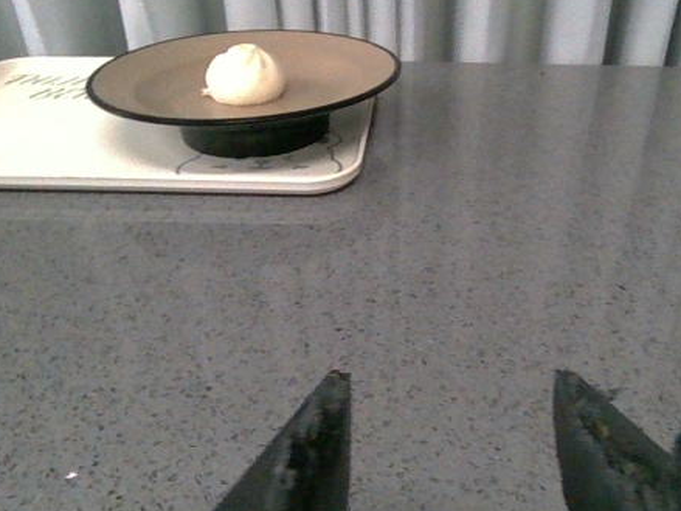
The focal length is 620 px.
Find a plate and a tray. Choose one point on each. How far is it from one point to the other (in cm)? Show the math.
Plate: pixel (152, 83), depth ≈ 48.4 cm
Tray: pixel (19, 125), depth ≈ 49.9 cm
Gap in the image plane ≈ 11.9 cm
Depth gap = 49.9 - 48.4 = 1.5 cm
Total distance = √(gap in the image plane² + depth gap²) = √(11.9² + 1.5²) = 12.0 cm
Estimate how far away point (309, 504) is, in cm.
7.2
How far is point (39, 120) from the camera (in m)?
0.51
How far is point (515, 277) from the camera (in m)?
0.32
